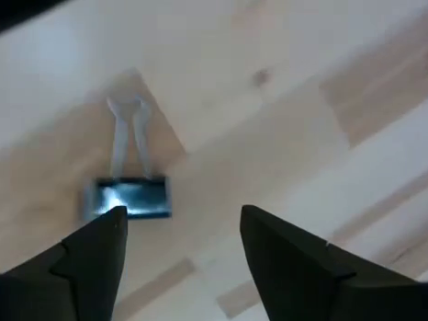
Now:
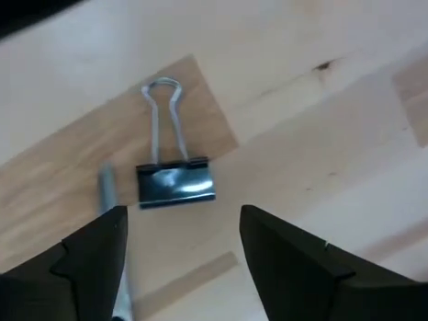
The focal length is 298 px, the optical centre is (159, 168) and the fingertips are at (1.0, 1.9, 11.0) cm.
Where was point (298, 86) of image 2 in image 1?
[238, 97]
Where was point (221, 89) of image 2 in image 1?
[166, 99]
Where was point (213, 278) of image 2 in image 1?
[173, 287]
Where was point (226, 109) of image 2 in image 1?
[172, 120]
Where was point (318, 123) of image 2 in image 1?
[259, 131]
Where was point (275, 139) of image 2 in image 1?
[221, 149]
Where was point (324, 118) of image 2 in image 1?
[264, 126]
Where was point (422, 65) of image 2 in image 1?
[345, 75]
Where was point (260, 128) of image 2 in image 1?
[206, 137]
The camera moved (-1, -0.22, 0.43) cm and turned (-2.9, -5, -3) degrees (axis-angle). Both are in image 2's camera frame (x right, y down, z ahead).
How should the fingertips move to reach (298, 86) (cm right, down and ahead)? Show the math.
In image 1: (238, 97)
Lens distortion: small
With the camera's turn undone = (238, 97) rotated by (2.9, 5, 3) degrees = (272, 84)
Disparity in x = 272 - 298 = -26 px
Pixels from centre = 272 - 159 = 113 px
Depth = (focal length * move right - pixels from centre * move ahead) / disparity = (298 * (-1) - 113 * 0.43) / (-26) = (-298 - 48.59) / (-26) = -346.59 / (-26) = 13.3 cm
Right of the camera = (x - centre x) * depth / focal length = (298 - 159) * 13.3 / 298 = 6.2 cm
Down from the camera = (y - centre y) * depth / focal length = (86 - 168) * 13.3 / 298 = -3.7 cm
From the fingertips = (right, down, depth) - fingertips = (6.2, -3.7, 13.3) - (1.0, 1.9, 11.0) = (5.2, -5.6, 2.3) cm
Between the fingers? no
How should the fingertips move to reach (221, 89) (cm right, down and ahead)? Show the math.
In image 1: (166, 99)
Lens distortion: small
With the camera's turn undone = (166, 99) rotated by (2.9, 5, 3) degrees = (196, 84)
Disparity in x = 196 - 221 = -25 px
Pixels from centre = 196 - 159 = 37 px
Depth = (focal length * move right - pixels from centre * move ahead) / disparity = (298 * (-1) - 37 * 0.43) / (-25) = (-298 - 15.91) / (-25) = -313.91 / (-25) = 12.6 cm
Right of the camera = (x - centre x) * depth / focal length = (221 - 159) * 12.6 / 298 = 2.6 cm
Down from the camera = (y - centre y) * depth / focal length = (89 - 168) * 12.6 / 298 = -3.3 cm
From the fingertips = (right, down, depth) - fingertips = (2.6, -3.3, 12.6) - (1.0, 1.9, 11.0) = (1.6, -5.2, 1.6) cm
Between the fingers? no
